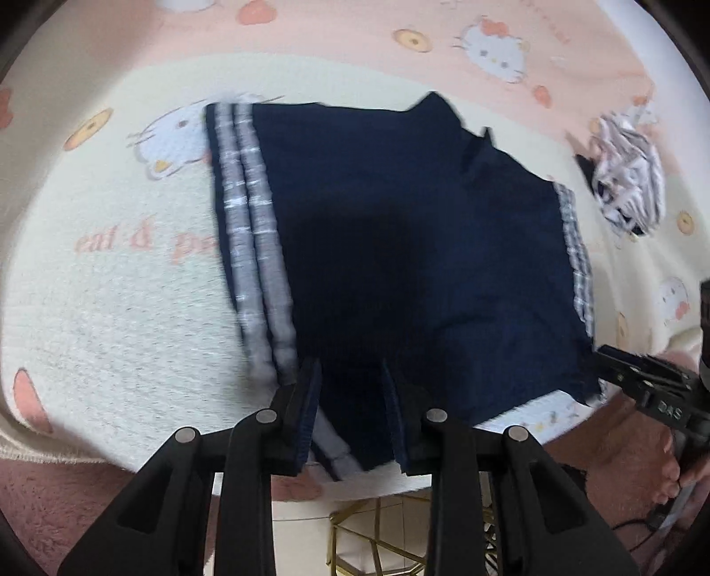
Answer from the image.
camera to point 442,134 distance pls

0.209 metres

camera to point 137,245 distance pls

0.142 metres

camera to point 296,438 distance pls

0.072 metres

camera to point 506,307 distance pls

0.178 metres

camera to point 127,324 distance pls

0.127 metres

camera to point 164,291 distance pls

0.139 metres

